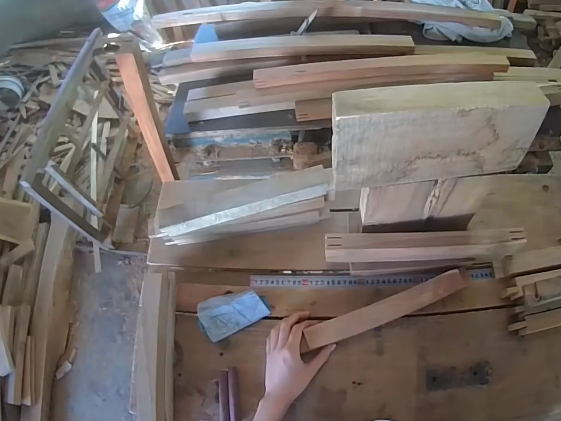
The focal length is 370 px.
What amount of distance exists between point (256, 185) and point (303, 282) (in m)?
0.194

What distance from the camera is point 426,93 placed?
0.351 meters

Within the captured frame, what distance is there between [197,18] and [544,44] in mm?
2277

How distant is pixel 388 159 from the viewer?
1.352 ft

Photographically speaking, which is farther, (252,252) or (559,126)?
(559,126)

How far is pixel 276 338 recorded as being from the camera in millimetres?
562

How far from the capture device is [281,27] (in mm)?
1006

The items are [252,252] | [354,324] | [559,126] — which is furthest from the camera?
[559,126]

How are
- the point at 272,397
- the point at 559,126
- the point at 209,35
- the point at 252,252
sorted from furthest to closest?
the point at 209,35, the point at 559,126, the point at 252,252, the point at 272,397

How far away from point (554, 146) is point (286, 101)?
30.22 inches

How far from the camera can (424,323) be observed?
56.5cm

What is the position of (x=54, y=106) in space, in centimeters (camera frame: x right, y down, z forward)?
(-85.2, -37.0, 113.9)

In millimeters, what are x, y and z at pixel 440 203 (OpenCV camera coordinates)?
(239, -8, 510)

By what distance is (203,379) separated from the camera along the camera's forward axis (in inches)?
22.42

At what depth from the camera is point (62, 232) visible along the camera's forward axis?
1.816 meters

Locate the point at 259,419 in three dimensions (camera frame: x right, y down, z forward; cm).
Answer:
(-3.4, 31.7, 48.7)

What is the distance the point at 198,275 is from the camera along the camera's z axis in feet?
2.264

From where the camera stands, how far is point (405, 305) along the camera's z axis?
55.4cm

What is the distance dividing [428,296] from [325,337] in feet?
0.590

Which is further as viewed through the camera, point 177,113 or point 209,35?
point 209,35

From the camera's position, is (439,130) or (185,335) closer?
(439,130)

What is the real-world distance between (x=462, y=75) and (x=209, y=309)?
0.791 metres

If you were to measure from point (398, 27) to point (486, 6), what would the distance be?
1.036 ft
